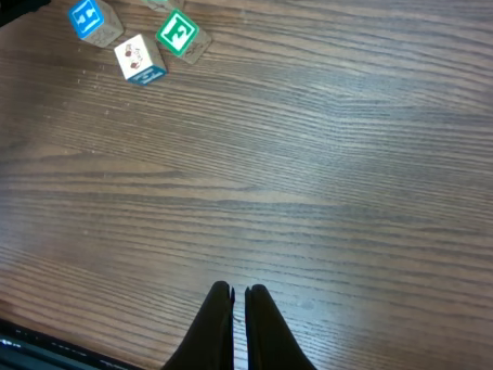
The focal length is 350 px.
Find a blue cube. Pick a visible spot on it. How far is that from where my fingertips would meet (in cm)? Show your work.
Where the fingertips would meet: at (247, 302), depth ≈ 9.5 cm
Blue cube: at (87, 17), depth ≈ 30.1 cm
Forward = object depth - fingertip depth = 30.1 - 9.5 = 20.6 cm
Right of the fingertips ≈ -13.9 cm
Down from the fingertips ≈ -16.9 cm
Total distance = √(forward² + right² + down²) = √(20.6² + (-13.9)² + (-16.9)²) = 30.1 cm
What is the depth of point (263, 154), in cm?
31.2
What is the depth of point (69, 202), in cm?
36.3
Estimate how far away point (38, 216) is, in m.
0.373
